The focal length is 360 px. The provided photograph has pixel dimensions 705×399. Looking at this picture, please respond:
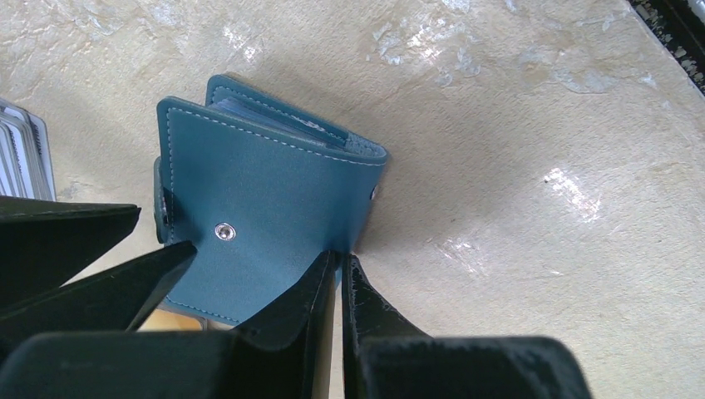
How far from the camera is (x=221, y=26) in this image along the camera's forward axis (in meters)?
0.13

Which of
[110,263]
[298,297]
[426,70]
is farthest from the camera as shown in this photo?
[110,263]

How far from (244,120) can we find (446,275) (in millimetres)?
100

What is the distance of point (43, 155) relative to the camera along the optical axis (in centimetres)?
19.0

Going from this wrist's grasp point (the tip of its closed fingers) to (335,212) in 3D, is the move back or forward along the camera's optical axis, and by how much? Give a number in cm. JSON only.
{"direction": "back", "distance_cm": 1.8}

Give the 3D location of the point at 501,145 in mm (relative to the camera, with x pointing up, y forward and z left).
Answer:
(19, 120, -48)

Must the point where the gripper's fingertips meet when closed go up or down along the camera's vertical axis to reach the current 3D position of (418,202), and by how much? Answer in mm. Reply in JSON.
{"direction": "up", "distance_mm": 24}

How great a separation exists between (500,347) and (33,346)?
0.04m

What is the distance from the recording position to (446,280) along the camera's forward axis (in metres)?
0.15

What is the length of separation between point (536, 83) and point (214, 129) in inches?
4.14

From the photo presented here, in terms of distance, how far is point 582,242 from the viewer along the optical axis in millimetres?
127

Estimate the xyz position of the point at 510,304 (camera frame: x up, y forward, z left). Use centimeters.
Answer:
(-4.2, 14.7, -6.3)

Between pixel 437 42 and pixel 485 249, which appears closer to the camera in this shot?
pixel 437 42

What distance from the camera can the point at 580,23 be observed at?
99mm

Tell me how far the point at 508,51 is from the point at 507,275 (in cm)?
8.3

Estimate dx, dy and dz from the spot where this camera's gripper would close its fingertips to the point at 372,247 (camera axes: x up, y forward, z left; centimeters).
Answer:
(0.5, 0.6, -1.4)

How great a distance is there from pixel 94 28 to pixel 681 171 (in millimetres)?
220

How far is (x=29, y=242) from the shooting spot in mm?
106

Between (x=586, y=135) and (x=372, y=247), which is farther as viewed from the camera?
(x=372, y=247)

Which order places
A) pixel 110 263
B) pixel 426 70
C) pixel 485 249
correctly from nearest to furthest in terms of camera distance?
pixel 426 70 → pixel 485 249 → pixel 110 263

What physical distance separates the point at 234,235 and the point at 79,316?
0.06 m

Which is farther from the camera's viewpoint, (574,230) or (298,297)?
(574,230)

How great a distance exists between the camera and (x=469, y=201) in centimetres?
13.2

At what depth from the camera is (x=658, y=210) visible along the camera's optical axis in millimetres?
115

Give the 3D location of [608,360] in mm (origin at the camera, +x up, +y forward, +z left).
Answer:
(-65, 145, -103)

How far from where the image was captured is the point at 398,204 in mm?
141

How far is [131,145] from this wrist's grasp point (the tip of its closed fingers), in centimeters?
11.4
